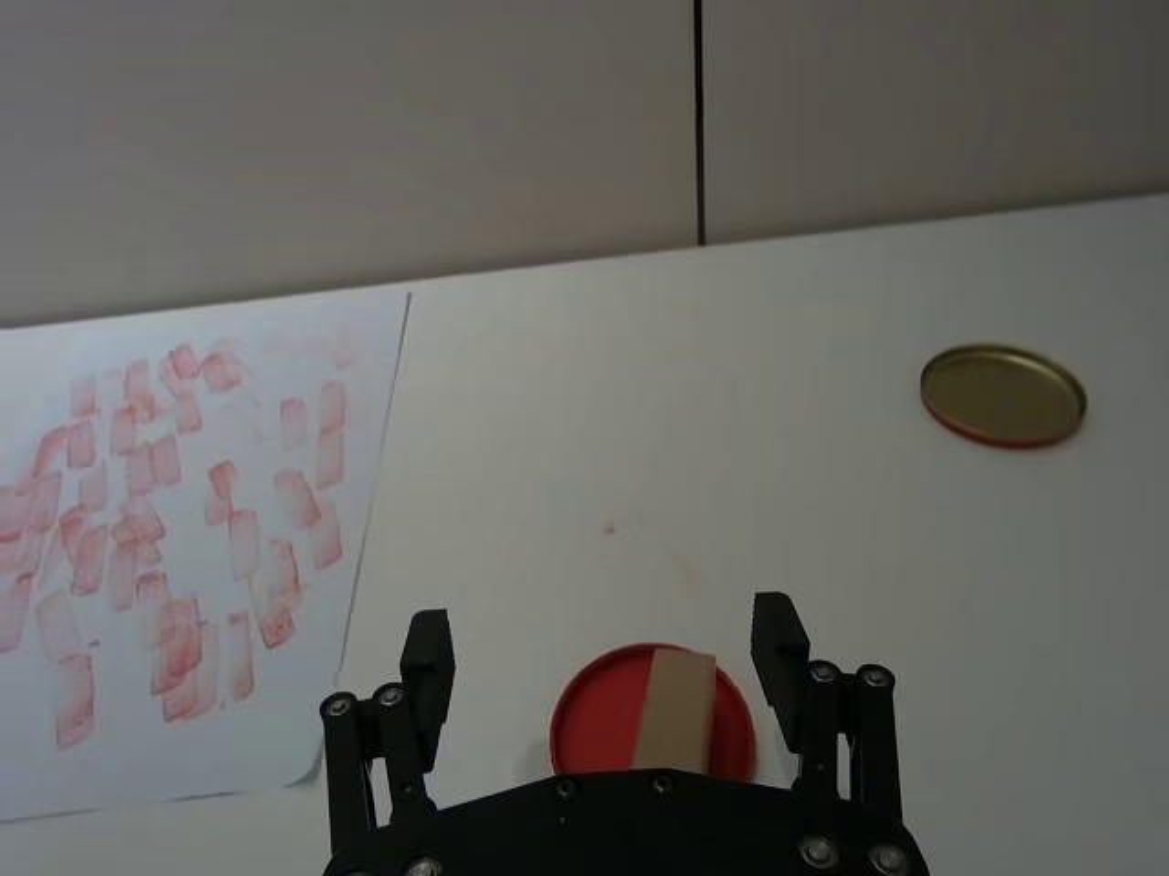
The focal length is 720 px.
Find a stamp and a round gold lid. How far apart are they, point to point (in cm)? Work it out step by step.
Stamp: pixel (671, 714), depth ≈ 21.2 cm
Round gold lid: pixel (1003, 395), depth ≈ 32.1 cm
Offset across the image ≈ 19.2 cm
Depth offset = 32.1 - 21.2 = 10.9 cm
Total distance = √(offset across the image² + depth offset²) = √(19.2² + 10.9²) = 22.1 cm
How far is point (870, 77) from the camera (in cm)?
38.5
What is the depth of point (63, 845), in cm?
23.2
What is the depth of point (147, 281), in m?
0.458
